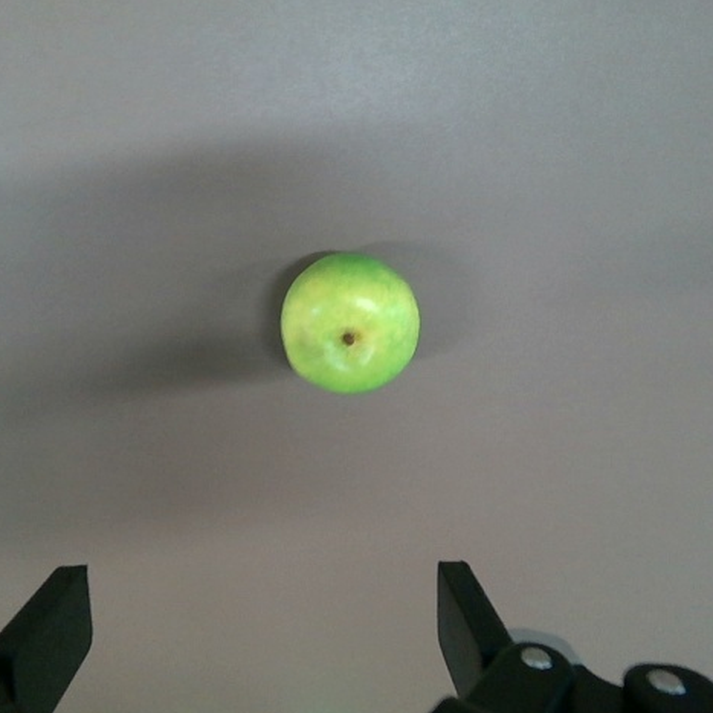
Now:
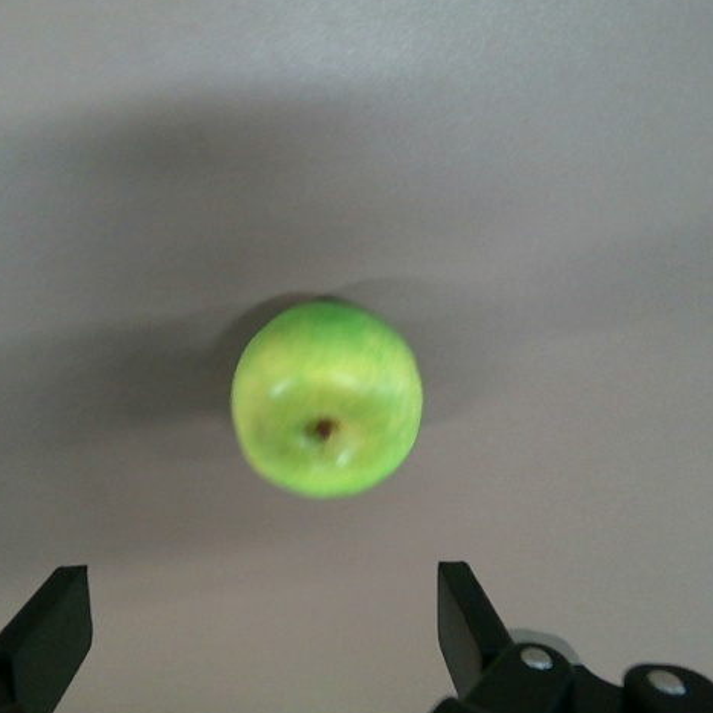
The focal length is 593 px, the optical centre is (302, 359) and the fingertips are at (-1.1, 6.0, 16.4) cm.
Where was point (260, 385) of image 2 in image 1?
[304, 305]
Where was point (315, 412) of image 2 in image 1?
[343, 324]
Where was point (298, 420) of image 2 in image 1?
[331, 330]
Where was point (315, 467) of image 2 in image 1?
[341, 367]
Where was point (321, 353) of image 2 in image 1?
[348, 282]
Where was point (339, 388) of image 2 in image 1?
[360, 307]
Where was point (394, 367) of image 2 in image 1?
[399, 294]
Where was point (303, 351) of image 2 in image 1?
[335, 280]
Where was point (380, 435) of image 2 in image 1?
[389, 342]
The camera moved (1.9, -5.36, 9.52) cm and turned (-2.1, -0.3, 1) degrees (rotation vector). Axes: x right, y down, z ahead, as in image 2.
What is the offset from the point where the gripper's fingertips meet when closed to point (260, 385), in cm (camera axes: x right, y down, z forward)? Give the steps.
In image 1: (304, 305)
Lens distortion: small
Without the rotation = (304, 305) rotated by (2.1, 0.3, -1) degrees = (306, 283)
Parallax in y = 283 - 385 = -102 px
Pixels from centre = 283 - 359 = -76 px
Depth = (focal length * move down - pixels from centre * move ahead) / parallax = (593 * (-5.36) - (-76) * 9.52) / (-102) = (-3178.48 - (-723.52)) / (-102) = -2454.96 / (-102) = 24.1 cm
Right of the camera = (x - centre x) * depth / focal length = (260 - 302) * 24.1 / 593 = -1.7 cm
Down from the camera = (y - centre y) * depth / focal length = (385 - 359) * 24.1 / 593 = 1.1 cm
Offset = (right, down, depth) - fingertips = (-1.7, 1.1, 24.1) - (-1.1, 6.0, 16.4) = (-0.6, -4.9, 7.7) cm
Between the fingers? no
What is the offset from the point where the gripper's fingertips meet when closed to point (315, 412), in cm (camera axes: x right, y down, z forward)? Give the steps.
In image 1: (343, 324)
Lens distortion: small
Without the rotation = (343, 324) rotated by (2.1, 0.3, -1) degrees = (345, 301)
Parallax in y = 301 - 412 = -111 px
Pixels from centre = 301 - 359 = -58 px
Depth = (focal length * move down - pixels from centre * move ahead) / parallax = (593 * (-5.36) - (-58) * 9.52) / (-111) = (-3178.48 - (-552.16)) / (-111) = -2626.32 / (-111) = 23.7 cm
Right of the camera = (x - centre x) * depth / focal length = (315 - 302) * 23.7 / 593 = 0.5 cm
Down from the camera = (y - centre y) * depth / focal length = (412 - 359) * 23.7 / 593 = 2.1 cm
Offset = (right, down, depth) - fingertips = (0.5, 2.1, 23.7) - (-1.1, 6.0, 16.4) = (1.6, -3.9, 7.3) cm
Between the fingers? no
